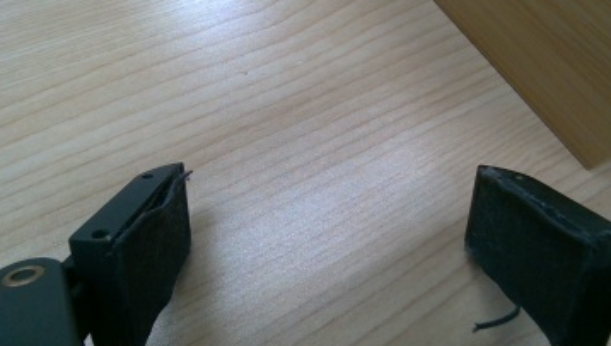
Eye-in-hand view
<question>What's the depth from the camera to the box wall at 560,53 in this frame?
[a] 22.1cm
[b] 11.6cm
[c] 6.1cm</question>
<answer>[b]</answer>
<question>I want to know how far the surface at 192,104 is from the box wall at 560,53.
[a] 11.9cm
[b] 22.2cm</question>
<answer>[a]</answer>
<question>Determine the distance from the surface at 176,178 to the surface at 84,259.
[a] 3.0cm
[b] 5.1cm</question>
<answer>[a]</answer>
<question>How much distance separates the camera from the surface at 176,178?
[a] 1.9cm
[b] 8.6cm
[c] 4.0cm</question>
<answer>[b]</answer>
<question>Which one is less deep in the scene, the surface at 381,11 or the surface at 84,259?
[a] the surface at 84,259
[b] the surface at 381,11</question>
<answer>[a]</answer>
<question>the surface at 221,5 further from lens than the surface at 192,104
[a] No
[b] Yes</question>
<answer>[b]</answer>
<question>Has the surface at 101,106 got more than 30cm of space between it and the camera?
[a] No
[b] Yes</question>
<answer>[a]</answer>
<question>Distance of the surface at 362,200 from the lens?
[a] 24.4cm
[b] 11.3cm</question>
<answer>[b]</answer>
